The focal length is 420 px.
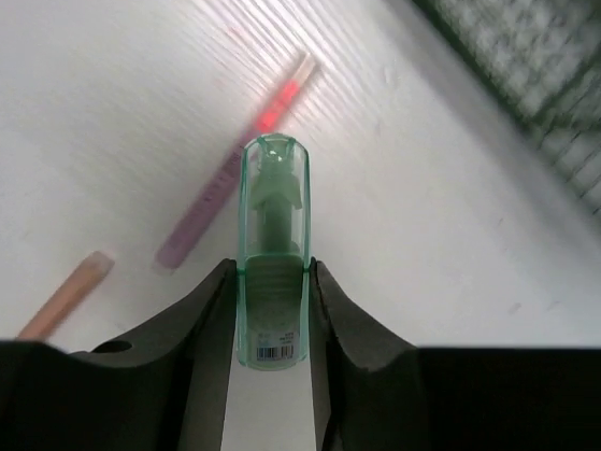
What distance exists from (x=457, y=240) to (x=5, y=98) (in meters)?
0.23

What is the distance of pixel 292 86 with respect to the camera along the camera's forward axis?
0.632 feet

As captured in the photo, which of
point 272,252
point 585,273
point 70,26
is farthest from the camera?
point 585,273

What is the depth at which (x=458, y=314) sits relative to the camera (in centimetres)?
23.8

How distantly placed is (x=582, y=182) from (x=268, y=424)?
0.22 meters

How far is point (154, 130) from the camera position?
0.19 m

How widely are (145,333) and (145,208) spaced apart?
128 millimetres

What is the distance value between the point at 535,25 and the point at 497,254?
11.5cm

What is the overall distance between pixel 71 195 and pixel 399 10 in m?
0.17

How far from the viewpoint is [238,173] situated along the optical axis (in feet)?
0.65

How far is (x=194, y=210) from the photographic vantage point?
0.660 ft

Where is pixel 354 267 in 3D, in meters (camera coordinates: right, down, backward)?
(0.028, 0.022, -0.221)

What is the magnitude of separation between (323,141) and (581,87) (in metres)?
0.13

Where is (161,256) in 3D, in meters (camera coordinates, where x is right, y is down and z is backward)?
(-0.068, 0.015, -0.205)

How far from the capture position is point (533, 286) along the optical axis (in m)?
0.24

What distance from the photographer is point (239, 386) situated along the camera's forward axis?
23.1 centimetres

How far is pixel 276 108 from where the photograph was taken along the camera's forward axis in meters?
0.19

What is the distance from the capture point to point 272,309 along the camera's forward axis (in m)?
0.13

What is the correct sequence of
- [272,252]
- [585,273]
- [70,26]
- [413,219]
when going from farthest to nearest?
[585,273]
[413,219]
[70,26]
[272,252]

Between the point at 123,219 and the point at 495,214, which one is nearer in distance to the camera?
the point at 123,219

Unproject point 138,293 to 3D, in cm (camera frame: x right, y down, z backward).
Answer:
(-8.1, 3.4, -20.9)

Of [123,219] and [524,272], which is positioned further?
[524,272]

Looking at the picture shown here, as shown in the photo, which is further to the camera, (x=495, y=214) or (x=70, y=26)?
(x=495, y=214)
